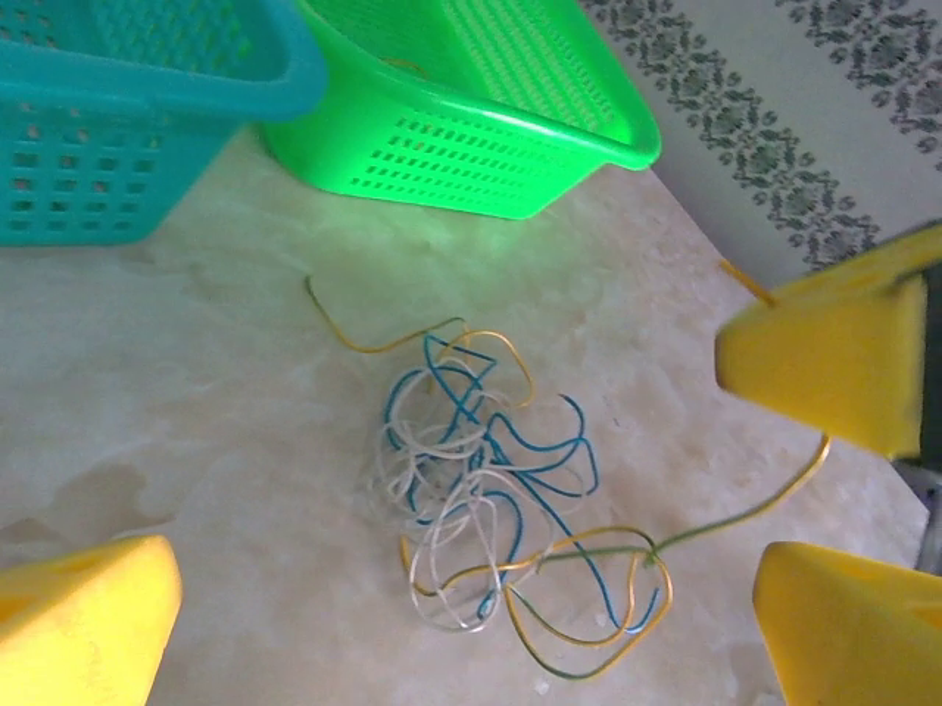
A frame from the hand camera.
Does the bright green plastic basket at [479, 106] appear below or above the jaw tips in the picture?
Above.

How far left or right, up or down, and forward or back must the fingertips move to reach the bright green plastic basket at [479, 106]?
0.6 cm to the right, 6.0 cm up, 21.0 cm forward.

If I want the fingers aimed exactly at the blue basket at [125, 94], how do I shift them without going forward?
8.4 cm to the left, 6.8 cm up.

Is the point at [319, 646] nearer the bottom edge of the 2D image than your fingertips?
Yes.

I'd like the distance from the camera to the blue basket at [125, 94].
14.1 cm.

